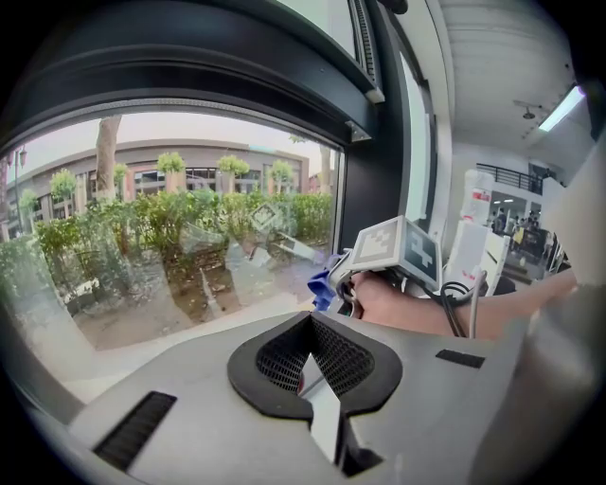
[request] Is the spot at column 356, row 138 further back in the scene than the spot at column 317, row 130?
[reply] Yes
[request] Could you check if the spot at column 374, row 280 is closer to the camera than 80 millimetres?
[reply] No
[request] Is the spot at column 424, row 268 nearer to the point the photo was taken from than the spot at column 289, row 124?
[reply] Yes
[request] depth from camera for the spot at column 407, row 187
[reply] Looks like 220 millimetres.
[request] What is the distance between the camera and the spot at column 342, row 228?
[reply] About 311 millimetres.
